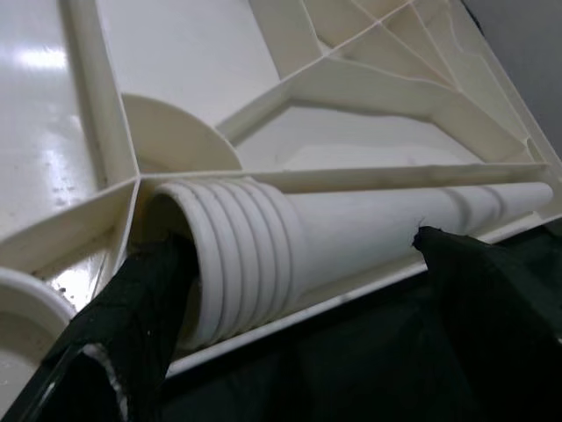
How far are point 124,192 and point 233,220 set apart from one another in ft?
0.122

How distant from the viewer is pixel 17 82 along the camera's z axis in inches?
4.97

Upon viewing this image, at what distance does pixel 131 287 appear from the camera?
0.219 feet

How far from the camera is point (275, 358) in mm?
139

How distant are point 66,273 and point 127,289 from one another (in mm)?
53

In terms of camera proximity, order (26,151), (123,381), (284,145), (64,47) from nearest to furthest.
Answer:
(123,381)
(26,151)
(64,47)
(284,145)

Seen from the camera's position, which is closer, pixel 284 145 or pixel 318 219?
pixel 318 219

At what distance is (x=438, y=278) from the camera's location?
0.090 m

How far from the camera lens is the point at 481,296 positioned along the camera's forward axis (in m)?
0.072

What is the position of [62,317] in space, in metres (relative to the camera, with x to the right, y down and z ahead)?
(-0.057, 0.028, 0.092)

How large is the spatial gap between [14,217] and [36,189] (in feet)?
0.040

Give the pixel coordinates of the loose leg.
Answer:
(369, 233)

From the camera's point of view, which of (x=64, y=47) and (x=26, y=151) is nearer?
(x=26, y=151)

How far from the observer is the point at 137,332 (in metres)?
0.064

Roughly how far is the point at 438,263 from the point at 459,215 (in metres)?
0.079

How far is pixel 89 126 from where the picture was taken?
0.133 m

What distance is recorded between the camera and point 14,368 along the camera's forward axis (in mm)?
90

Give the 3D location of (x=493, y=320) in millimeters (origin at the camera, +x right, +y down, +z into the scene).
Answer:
(41, 21, 69)
